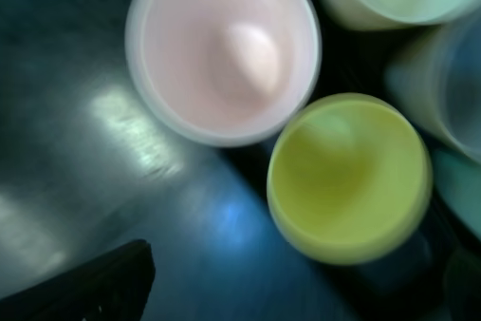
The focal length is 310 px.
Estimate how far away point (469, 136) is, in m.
0.150
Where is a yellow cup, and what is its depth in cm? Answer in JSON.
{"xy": [349, 179], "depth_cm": 16.2}
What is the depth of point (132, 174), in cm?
22.0
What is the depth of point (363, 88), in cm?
20.7
